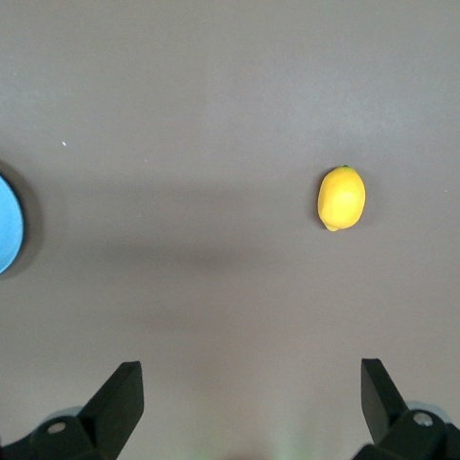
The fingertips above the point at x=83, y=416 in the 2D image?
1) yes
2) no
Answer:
1)
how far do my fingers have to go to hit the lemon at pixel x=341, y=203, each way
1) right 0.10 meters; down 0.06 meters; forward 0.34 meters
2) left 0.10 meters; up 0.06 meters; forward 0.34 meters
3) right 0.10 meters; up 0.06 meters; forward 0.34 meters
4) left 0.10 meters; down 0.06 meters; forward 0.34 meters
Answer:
3)
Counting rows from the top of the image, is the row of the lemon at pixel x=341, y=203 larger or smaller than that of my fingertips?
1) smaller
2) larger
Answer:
1)
